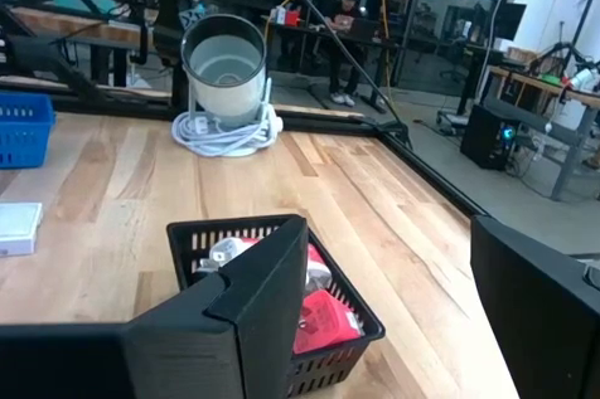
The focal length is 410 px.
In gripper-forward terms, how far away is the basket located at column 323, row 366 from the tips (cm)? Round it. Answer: approximately 10 cm
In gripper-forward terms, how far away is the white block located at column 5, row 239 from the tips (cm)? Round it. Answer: approximately 19 cm
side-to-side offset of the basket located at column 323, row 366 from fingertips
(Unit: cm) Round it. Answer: 3 cm to the left
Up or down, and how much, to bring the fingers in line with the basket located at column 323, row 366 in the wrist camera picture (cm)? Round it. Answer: 15 cm down
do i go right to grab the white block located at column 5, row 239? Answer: no
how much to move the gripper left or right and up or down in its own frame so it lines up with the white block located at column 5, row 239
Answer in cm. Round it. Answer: 29 cm to the left, 11 cm down
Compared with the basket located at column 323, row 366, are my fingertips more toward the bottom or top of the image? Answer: top
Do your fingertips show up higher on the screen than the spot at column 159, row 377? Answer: yes
